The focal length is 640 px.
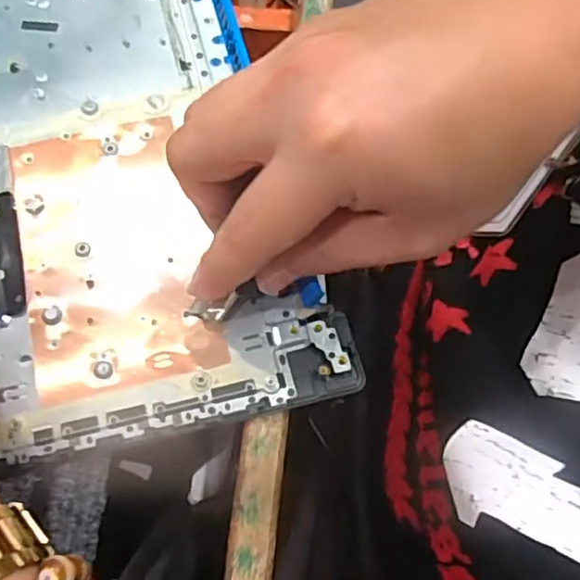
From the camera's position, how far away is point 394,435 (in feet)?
1.211

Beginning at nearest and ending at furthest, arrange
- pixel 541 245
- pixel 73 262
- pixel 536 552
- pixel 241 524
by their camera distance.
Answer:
pixel 536 552 → pixel 241 524 → pixel 73 262 → pixel 541 245

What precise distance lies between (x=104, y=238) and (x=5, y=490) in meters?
0.114

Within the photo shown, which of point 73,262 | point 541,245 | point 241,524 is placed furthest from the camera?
point 541,245

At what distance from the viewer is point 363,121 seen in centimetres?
19.2

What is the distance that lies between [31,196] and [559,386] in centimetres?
24.2

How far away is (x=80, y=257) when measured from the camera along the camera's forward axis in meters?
0.277

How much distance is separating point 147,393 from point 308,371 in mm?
67

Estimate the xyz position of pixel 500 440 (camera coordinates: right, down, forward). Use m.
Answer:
(0.083, 0.061, 0.260)

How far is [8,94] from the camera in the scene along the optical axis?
0.310 m

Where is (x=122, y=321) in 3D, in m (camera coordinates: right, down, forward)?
(-0.072, 0.014, 0.267)

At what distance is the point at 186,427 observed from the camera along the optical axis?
25.2 centimetres

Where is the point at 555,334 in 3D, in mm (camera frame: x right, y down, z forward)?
(114, 20, 286)

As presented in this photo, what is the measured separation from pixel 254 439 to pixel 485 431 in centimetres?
9.5

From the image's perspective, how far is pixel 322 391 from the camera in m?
0.261

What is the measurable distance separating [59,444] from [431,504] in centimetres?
19.2

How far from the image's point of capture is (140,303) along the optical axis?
0.886 ft

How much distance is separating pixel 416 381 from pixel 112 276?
0.181 m

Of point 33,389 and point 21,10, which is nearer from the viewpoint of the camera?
point 33,389

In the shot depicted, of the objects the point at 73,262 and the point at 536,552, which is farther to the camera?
the point at 73,262

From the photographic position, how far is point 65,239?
0.281m

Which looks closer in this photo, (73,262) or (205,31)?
(73,262)

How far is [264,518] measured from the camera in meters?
0.246
